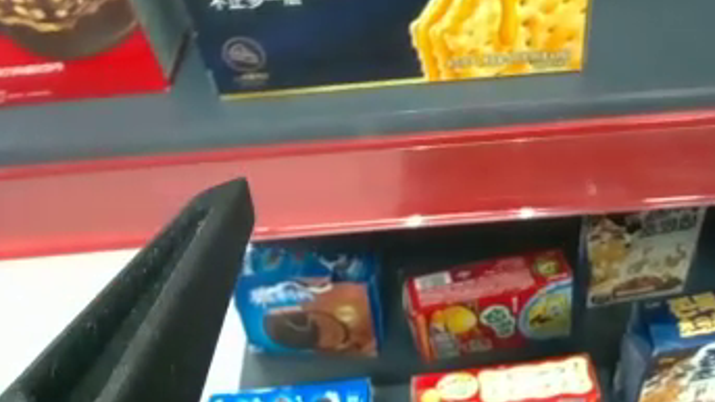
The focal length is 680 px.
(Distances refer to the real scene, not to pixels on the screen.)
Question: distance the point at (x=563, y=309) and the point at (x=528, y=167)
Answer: Approx. 38.2 centimetres.

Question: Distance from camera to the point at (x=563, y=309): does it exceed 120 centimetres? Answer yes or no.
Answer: No.

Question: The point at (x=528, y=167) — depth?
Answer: Approx. 29.1 centimetres.

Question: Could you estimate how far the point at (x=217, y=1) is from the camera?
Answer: Approx. 28.2 centimetres.

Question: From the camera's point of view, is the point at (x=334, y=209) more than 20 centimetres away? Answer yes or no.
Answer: Yes.

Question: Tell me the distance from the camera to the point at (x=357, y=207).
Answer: Approx. 30.5 centimetres.

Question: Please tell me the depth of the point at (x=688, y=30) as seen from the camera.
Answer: Approx. 31.3 centimetres.

